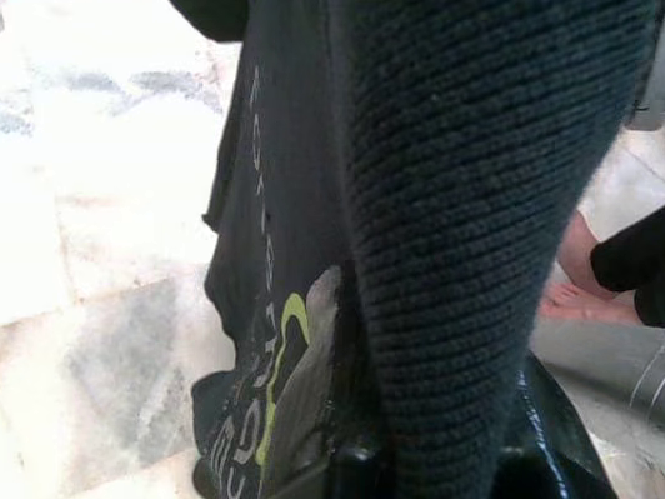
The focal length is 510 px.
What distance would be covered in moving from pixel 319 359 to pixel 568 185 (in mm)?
39

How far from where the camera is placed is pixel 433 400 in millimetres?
55

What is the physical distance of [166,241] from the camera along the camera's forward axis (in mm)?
796

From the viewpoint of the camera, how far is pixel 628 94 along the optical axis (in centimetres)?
5.3

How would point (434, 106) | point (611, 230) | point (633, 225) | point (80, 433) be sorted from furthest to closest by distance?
1. point (611, 230)
2. point (633, 225)
3. point (80, 433)
4. point (434, 106)

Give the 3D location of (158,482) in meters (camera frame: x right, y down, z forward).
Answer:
(-0.237, 0.318, 0.710)

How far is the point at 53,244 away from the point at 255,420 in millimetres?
682

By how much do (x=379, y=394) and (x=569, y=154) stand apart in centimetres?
3.5

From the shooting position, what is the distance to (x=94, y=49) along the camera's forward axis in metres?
0.848

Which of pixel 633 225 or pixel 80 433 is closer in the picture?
pixel 80 433

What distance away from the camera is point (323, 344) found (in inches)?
2.85

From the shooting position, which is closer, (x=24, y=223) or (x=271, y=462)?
(x=271, y=462)

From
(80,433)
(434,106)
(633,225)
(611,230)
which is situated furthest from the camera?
(611,230)

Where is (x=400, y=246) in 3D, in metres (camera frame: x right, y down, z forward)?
(0.007, 0.000, 0.055)

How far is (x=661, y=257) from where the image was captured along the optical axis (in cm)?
80.8

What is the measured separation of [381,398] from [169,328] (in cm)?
75.2

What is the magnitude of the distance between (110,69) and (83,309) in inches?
15.57

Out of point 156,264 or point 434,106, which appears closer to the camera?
point 434,106

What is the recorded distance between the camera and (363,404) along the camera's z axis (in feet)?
0.200

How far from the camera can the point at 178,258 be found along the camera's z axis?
794mm

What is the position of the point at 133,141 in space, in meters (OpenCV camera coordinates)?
(-0.318, -0.172, 0.824)

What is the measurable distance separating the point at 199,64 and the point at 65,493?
0.680 meters

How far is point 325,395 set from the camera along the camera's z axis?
2.52 inches
